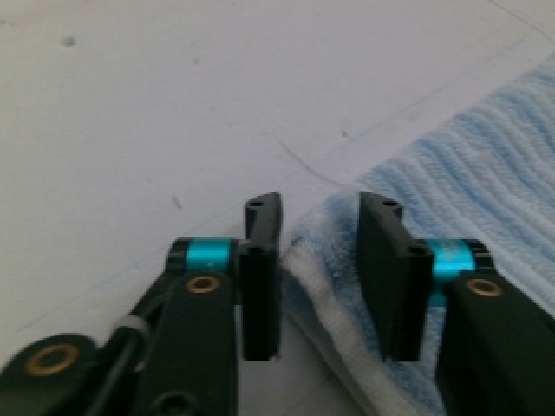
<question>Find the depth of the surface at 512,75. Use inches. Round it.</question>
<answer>6 in</answer>
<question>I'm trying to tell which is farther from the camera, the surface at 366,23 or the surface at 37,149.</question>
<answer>The surface at 366,23</answer>
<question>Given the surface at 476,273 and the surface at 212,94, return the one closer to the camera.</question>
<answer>The surface at 476,273</answer>
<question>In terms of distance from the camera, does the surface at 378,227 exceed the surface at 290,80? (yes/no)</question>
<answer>No</answer>
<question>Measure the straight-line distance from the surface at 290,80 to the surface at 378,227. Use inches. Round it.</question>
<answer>4 in</answer>
